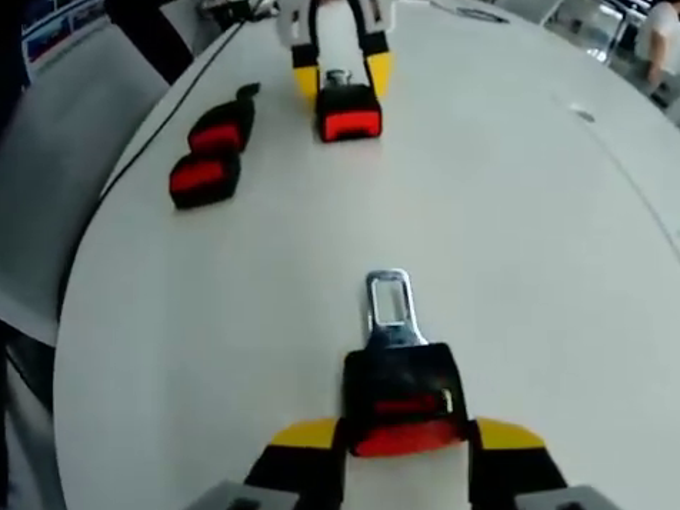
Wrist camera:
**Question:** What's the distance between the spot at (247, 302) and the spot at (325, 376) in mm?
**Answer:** 63mm

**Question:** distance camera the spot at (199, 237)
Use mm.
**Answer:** 203mm

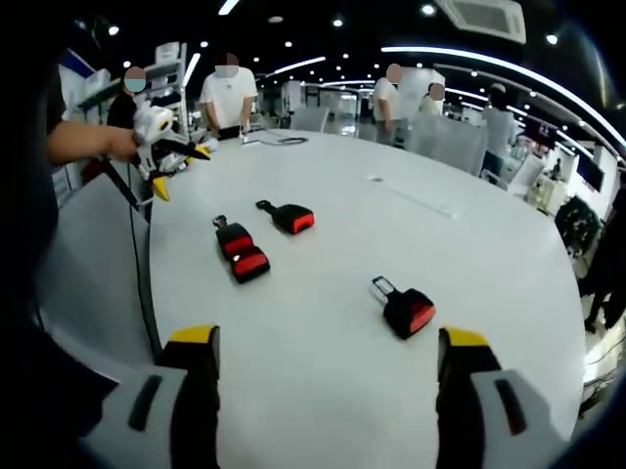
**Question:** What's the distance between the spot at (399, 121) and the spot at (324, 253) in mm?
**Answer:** 2743mm

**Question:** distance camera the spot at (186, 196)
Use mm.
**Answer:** 505mm

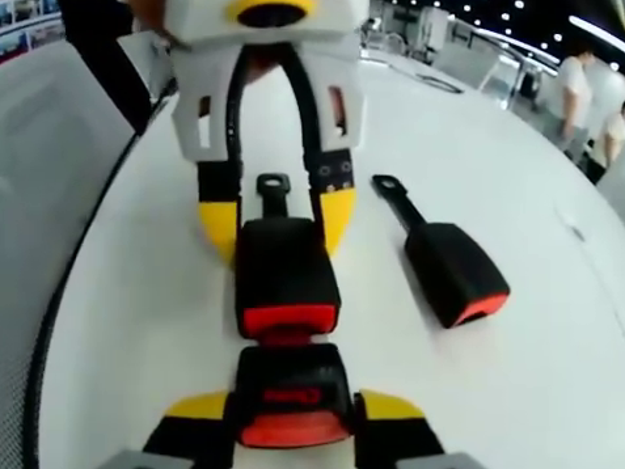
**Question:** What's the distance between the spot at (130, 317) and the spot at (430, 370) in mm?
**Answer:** 183mm

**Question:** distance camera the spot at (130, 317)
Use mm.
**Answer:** 137mm

